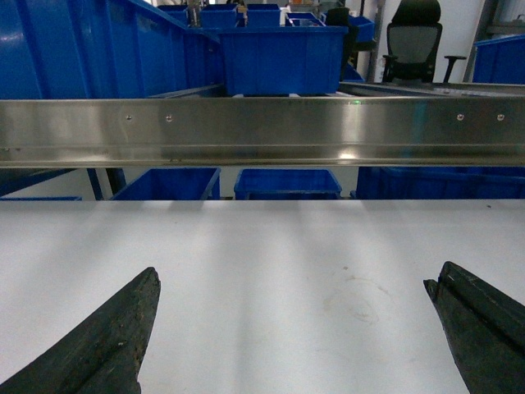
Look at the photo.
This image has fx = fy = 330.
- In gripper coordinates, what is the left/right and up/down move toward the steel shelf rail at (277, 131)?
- Right: 0.004 m, down: 0.084 m.
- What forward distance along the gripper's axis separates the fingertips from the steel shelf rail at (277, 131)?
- Approximately 0.391 m.
